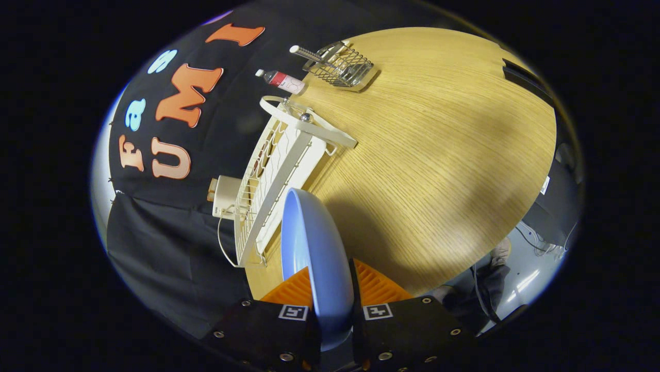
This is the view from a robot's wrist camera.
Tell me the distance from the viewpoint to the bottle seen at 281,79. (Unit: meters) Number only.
0.380
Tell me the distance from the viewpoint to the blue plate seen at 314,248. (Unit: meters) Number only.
0.093
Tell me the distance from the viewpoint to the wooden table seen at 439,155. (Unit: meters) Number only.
0.123
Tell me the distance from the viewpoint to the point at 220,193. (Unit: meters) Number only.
0.533
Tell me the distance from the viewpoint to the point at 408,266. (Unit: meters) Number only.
0.122
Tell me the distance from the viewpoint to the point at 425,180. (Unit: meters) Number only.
0.130
